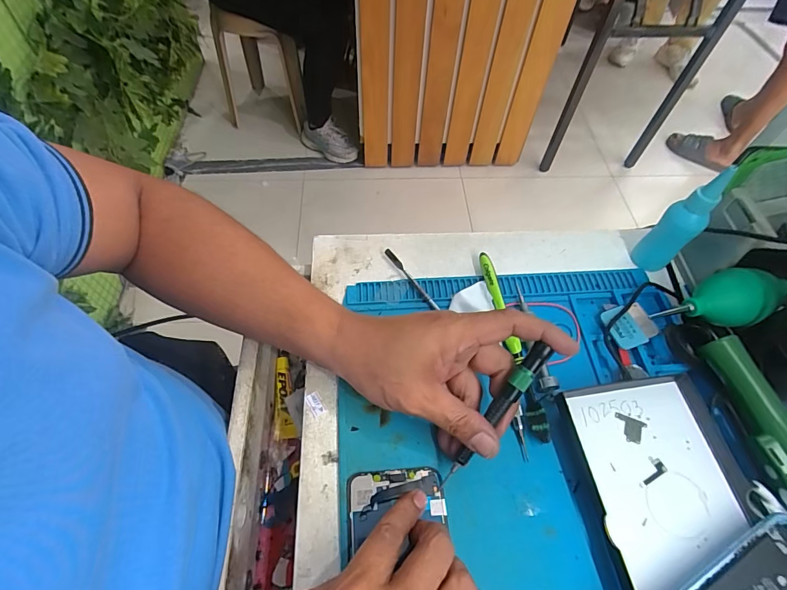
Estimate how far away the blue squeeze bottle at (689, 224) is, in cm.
38.5
